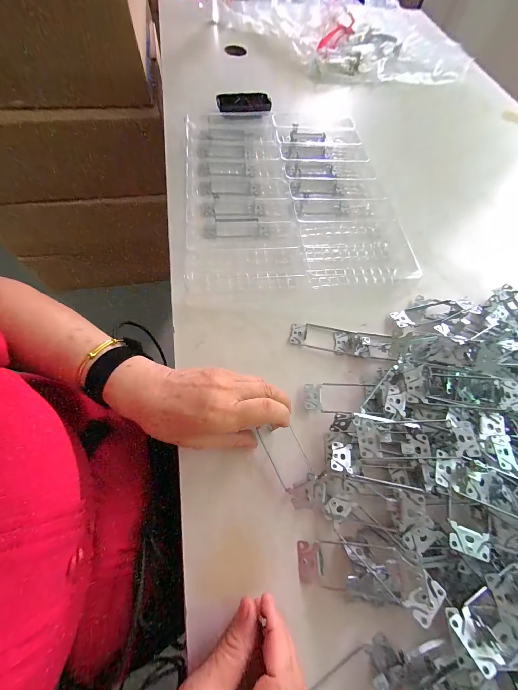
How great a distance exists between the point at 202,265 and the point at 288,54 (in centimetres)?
68.9

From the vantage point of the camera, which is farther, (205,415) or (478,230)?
(478,230)

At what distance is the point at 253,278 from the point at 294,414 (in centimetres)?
20.4

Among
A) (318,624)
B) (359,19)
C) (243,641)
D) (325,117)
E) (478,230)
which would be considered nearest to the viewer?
(243,641)

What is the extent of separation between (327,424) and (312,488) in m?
0.072

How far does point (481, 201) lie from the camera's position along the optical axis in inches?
19.49

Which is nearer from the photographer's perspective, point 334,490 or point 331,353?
point 334,490

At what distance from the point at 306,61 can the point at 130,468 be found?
3.193 ft

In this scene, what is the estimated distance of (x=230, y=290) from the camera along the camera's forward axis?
1.297 ft

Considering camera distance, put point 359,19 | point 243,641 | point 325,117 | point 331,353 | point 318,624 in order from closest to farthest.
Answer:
1. point 243,641
2. point 318,624
3. point 331,353
4. point 325,117
5. point 359,19

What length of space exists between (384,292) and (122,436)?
41.1 centimetres

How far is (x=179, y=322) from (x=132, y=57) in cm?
66.7

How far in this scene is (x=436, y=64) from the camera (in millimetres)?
700

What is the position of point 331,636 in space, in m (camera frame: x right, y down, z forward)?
(0.064, 0.260, 0.239)

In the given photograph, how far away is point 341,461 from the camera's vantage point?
27.5cm

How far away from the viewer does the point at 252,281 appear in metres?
0.395

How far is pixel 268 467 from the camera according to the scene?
292mm

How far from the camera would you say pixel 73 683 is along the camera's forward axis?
0.786 ft

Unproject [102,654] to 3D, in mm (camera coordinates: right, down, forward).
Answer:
(-150, 296, 257)

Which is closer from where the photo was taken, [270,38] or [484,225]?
[484,225]

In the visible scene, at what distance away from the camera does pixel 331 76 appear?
66.8 cm

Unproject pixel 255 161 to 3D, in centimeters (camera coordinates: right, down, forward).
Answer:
(-0.7, -34.2, 50.2)

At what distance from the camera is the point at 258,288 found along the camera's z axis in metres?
0.392
